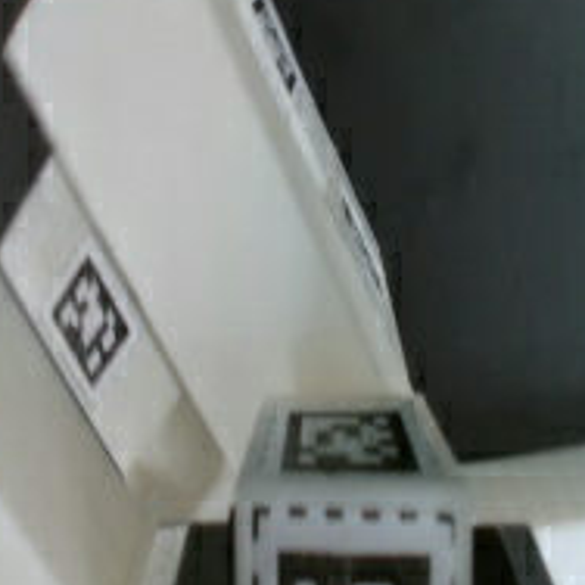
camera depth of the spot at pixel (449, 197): 0.187 metres
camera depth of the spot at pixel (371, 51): 0.179 metres
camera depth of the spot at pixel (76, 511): 0.120 metres
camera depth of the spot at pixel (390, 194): 0.189 metres
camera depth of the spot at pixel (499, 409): 0.202 metres
